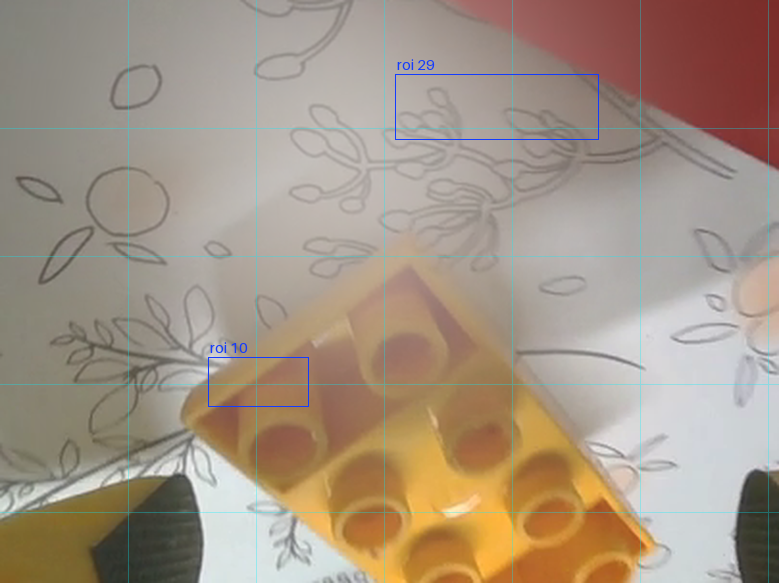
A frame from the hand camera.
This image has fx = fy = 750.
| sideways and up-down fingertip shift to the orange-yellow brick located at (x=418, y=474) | left 0.006 m / up 0.006 m |
